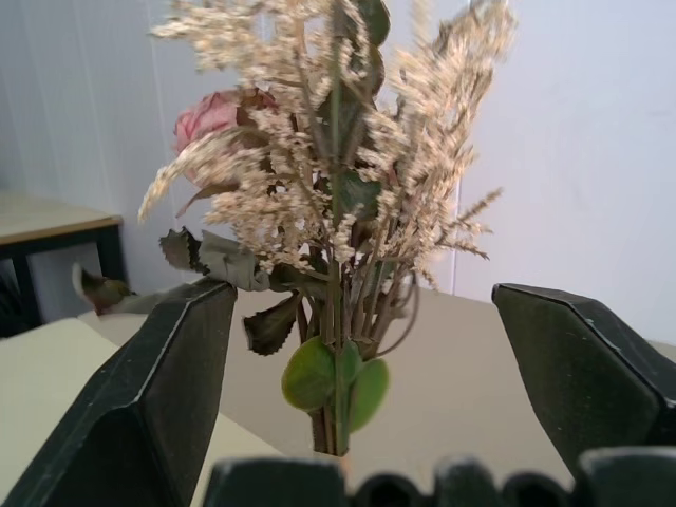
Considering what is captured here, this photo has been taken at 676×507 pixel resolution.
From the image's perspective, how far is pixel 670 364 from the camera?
62 millimetres

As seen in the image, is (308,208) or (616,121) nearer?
(308,208)

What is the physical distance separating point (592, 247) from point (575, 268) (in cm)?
3.4

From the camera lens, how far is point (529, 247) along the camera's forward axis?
1.846ft

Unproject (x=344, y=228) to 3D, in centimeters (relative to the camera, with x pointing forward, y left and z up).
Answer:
(11.9, -0.4, 0.7)

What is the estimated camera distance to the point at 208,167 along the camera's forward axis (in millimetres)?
127

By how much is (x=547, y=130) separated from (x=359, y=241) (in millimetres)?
497

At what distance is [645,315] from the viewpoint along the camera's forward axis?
500 millimetres

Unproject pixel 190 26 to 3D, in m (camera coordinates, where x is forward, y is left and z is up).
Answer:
(0.117, 0.040, 0.064)

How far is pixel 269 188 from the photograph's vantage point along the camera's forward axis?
0.12 m

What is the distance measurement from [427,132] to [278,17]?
53mm

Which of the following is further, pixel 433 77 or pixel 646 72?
pixel 646 72

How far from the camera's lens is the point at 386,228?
0.13m

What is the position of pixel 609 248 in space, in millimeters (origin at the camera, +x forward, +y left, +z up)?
(509, -343, 5)

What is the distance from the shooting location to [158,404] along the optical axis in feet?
0.20

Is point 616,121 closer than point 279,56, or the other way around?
point 279,56

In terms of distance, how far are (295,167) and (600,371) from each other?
0.09 meters

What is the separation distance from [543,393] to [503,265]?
540 millimetres

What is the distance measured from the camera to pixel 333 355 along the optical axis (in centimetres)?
14.9

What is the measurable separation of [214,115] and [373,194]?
0.06 m

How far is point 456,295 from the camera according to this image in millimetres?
630
